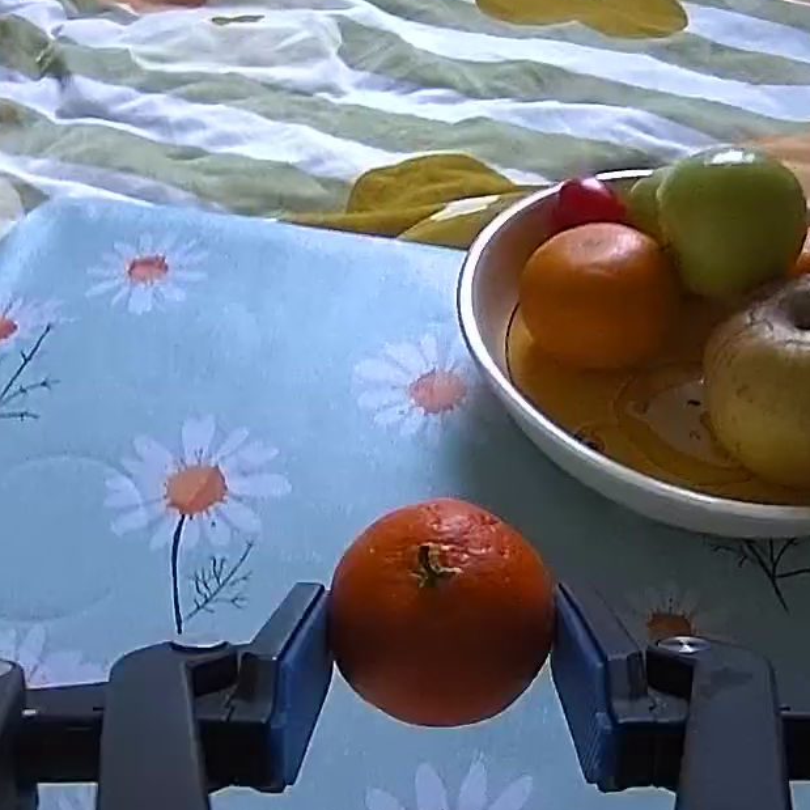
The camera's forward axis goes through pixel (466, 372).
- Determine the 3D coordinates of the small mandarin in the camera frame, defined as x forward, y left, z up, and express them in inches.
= [5.3, 0.0, -1.2]
